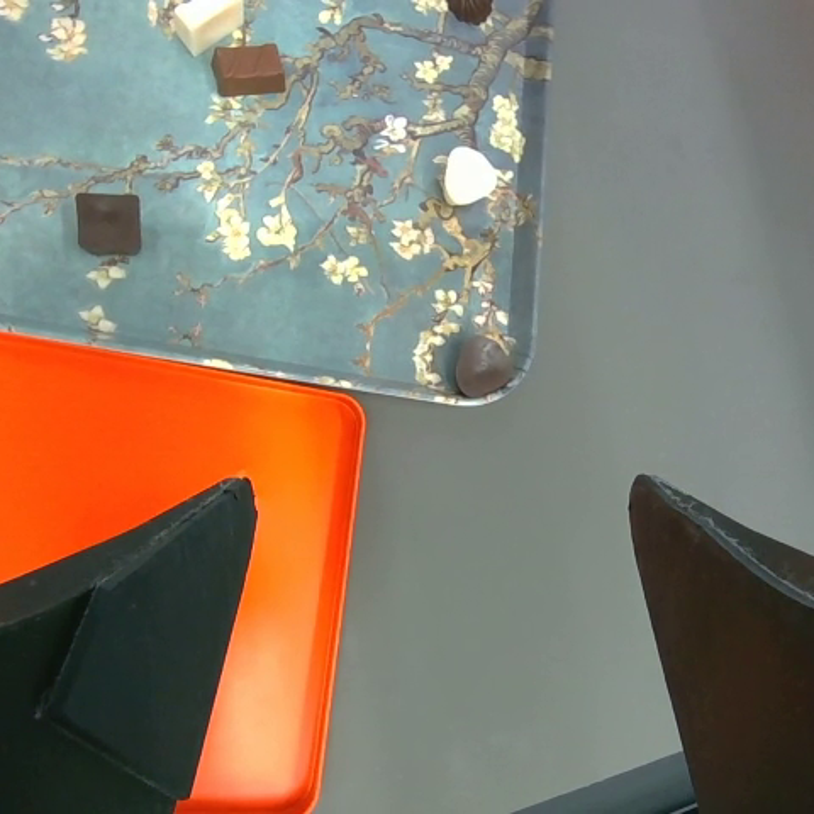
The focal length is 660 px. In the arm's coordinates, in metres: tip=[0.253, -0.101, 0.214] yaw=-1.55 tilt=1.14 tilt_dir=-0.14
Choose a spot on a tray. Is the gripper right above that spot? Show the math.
Tray: at (60, 100)
Going straight down, the gripper lands at: (309, 537)
Error right in the image: about -0.136 m
Error up in the image: about 0.207 m
Image right, in the arm's axes = (cos(yaw), sin(yaw)) = (cos(-1.55), sin(-1.55)) = (0.021, -1.000)
Image up, in the arm's axes = (-sin(yaw), cos(yaw)) = (1.000, 0.021)
Move = error right * image right + error up * image up = -0.136 * (0.021, -1.000) + 0.207 * (1.000, 0.021) = (0.204, 0.140) m
Target = tip + move = (0.253, -0.101) + (0.204, 0.140) = (0.457, 0.039) m
Length of the move = sqrt(0.204^2 + 0.140^2) = 0.247 m
Lined up (within 0.02 m)? 0.247 >= 0.02, so no
